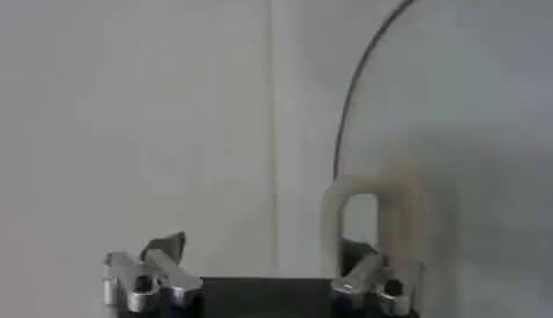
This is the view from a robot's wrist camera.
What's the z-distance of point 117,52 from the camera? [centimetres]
50.3 centimetres
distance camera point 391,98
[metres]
0.259 metres
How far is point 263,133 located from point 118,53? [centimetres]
23.2 centimetres
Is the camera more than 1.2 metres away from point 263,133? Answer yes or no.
No
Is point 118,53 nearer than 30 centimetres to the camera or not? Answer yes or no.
No
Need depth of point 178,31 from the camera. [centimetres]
52.0 centimetres
